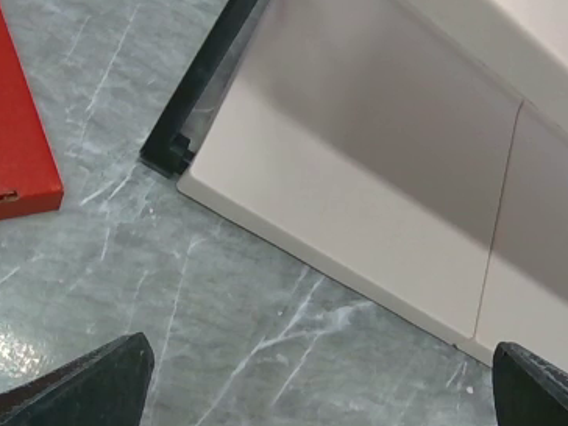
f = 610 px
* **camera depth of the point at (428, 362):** 17 in.
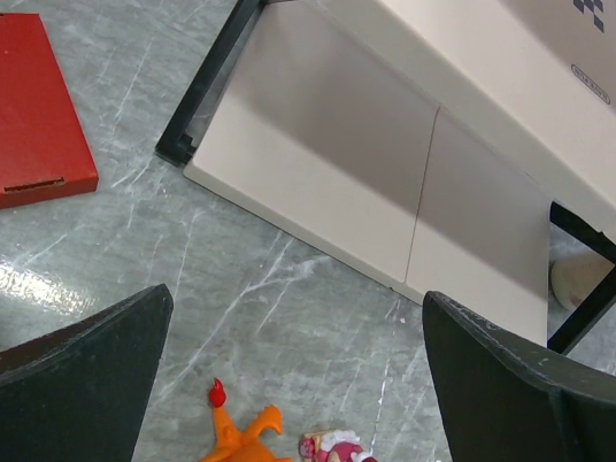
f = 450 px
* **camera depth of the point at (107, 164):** 14 in.
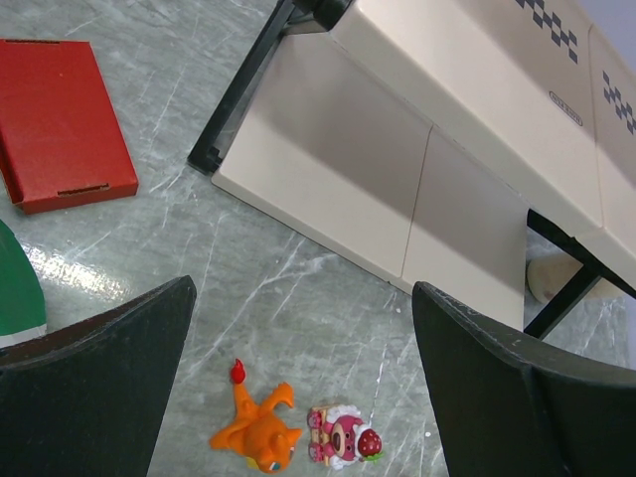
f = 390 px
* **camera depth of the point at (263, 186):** 15 in.
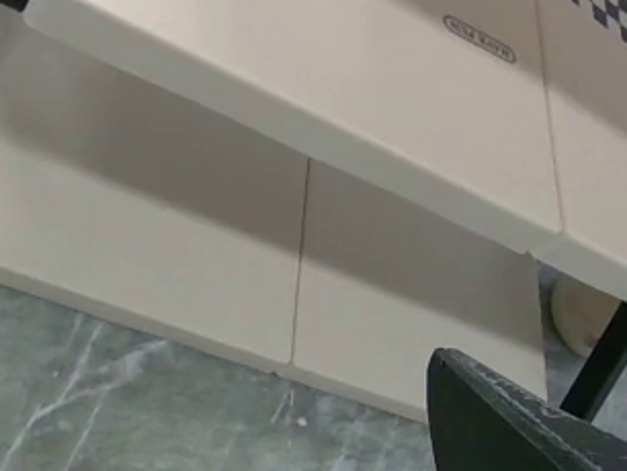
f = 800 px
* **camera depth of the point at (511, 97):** 15 in.
